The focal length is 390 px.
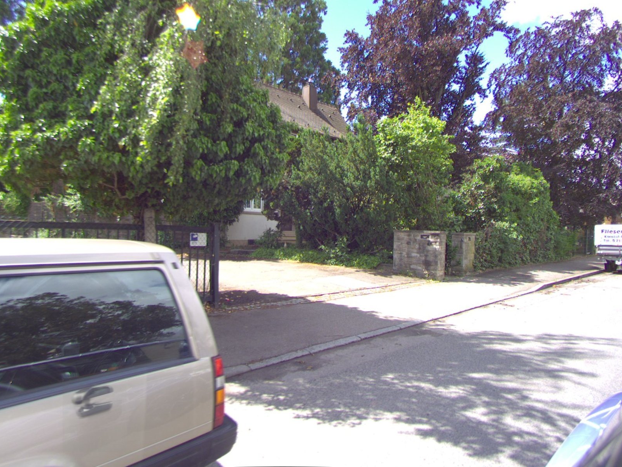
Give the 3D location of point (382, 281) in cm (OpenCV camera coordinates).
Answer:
(188, 121, 1035)

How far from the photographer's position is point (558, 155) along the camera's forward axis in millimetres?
21822

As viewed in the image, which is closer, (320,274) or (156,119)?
(156,119)

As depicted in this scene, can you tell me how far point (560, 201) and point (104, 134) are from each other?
2250 centimetres

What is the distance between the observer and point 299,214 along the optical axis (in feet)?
46.4

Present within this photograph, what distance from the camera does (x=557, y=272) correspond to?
1328 centimetres

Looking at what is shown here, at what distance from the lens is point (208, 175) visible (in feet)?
17.2

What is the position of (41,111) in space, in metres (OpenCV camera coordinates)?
(-3.35, -1.46, 4.56)

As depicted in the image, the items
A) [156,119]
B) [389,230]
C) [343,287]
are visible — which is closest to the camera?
[156,119]

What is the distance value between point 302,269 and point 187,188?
20.4ft

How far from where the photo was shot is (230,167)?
5.16 meters

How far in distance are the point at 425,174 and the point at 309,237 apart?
16.5ft

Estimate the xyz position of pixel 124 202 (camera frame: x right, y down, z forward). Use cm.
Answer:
(-294, -47, 590)

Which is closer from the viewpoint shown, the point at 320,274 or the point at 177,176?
the point at 177,176

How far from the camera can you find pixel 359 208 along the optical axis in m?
12.8

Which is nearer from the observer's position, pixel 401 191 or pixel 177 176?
pixel 177 176

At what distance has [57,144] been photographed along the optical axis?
4404mm

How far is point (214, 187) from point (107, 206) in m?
1.84

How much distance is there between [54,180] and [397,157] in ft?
31.9

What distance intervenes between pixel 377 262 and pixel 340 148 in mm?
3913

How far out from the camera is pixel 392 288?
9501 mm

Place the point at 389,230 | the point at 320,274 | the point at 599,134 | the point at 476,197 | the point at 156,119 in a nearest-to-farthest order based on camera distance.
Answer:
the point at 156,119 → the point at 320,274 → the point at 389,230 → the point at 476,197 → the point at 599,134

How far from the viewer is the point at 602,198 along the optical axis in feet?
69.4
